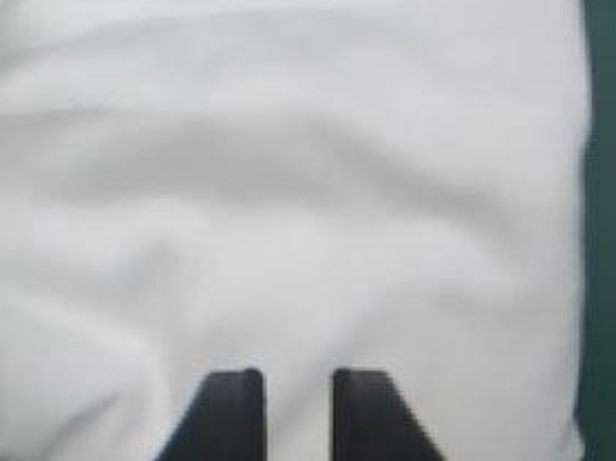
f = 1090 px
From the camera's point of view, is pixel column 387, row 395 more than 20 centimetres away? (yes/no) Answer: No.
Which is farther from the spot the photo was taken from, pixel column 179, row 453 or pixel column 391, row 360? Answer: Pixel column 391, row 360.
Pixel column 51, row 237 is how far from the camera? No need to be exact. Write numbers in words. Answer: Twenty-nine centimetres.
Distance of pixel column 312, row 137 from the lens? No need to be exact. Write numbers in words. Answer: Twenty-nine centimetres.
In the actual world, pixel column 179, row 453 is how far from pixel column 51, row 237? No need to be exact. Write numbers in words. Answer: Twenty centimetres.
